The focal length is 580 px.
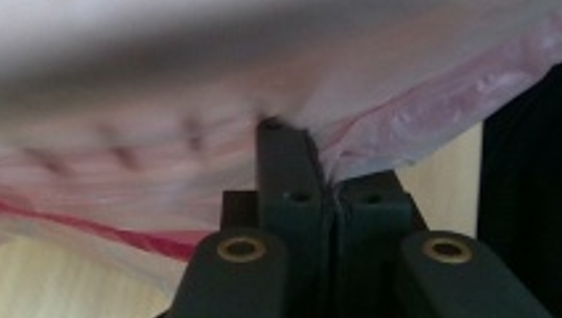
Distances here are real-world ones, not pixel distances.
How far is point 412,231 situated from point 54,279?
238mm

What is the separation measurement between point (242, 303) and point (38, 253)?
0.249 meters

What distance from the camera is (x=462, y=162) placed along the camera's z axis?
12.23 inches

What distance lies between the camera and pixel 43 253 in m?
0.287

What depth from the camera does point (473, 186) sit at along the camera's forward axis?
0.305 m

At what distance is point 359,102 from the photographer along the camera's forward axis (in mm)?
140

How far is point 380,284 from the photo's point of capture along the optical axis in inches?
3.57

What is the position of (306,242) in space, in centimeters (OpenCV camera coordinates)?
(0.4, 1.3, 8.9)

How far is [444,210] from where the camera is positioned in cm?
30.0

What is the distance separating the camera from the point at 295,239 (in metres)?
0.089

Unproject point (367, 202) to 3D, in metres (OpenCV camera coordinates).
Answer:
(0.014, 0.007, 0.093)

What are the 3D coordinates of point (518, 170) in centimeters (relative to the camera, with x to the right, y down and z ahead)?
(13.8, 0.7, 33.6)

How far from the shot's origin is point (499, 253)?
1.036 ft

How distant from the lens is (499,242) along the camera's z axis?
318 millimetres
